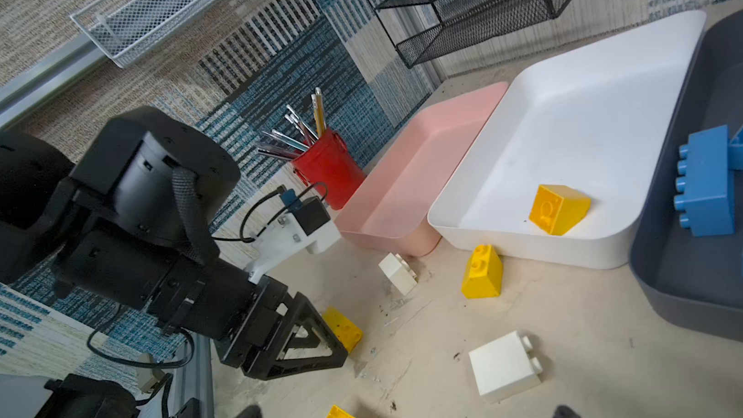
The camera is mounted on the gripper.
> Is the white tray near [576, 127] supposed to come closer to the camera or go farther from the camera to get to the white lego near [506, 369]?
a. farther b. closer
b.
> Does the white lego near [506, 369] have a width above 22 mm?
a. No b. Yes
b.
> to bring the pink tray near [381, 220] to the white lego near [506, 369], closer to camera or farther from camera?
a. closer b. farther
a.
> To end up at the pink tray near [381, 220], should the white lego near [506, 369] be nudged left or right?
a. right b. left
b.
